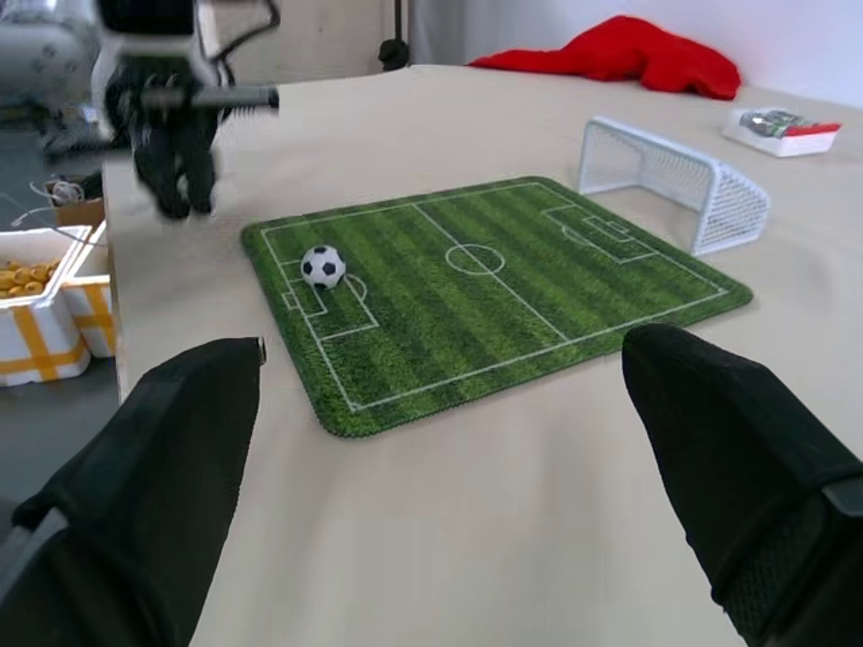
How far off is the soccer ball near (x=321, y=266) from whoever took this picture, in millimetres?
275 mm

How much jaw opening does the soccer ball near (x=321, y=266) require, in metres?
0.023 m

